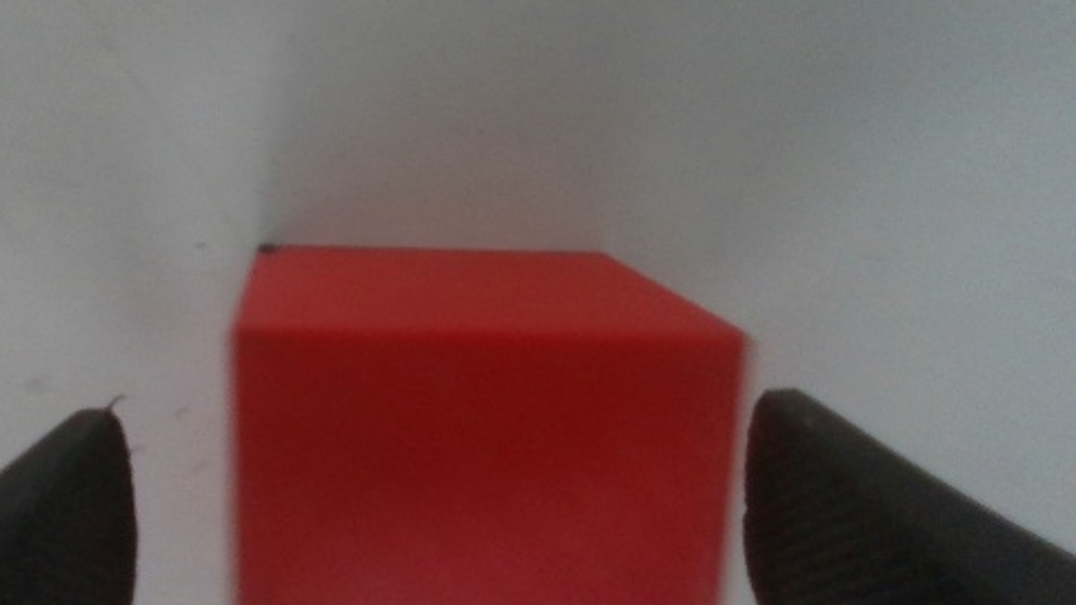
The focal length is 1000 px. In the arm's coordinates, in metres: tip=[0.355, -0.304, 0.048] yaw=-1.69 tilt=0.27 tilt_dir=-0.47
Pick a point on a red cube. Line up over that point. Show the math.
Red cube: pixel (485, 430)
Going straight down, the gripper lands at: (447, 465)
Error right in the image ≈ 0.003 m
Error up in the image ≈ 0.006 m
Image right, in the arm's axes = (cos(yaw), sin(yaw)) = (cos(-1.69), sin(-1.69)) = (-0.119, -0.993)
Image up, in the arm's axes = (-sin(yaw), cos(yaw)) = (0.993, -0.119)
Move = error right * image right + error up * image up = 0.003 * (-0.119, -0.993) + 0.006 * (0.993, -0.119) = (0.006, -0.004) m
Target = tip + move = (0.355, -0.304) + (0.006, -0.004) = (0.361, -0.308) m
Length of the move = sqrt(0.006^2 + (-0.004)^2) = 0.007 m
Already lined up (within 0.02 m)? 0.007 < 0.02, so yes
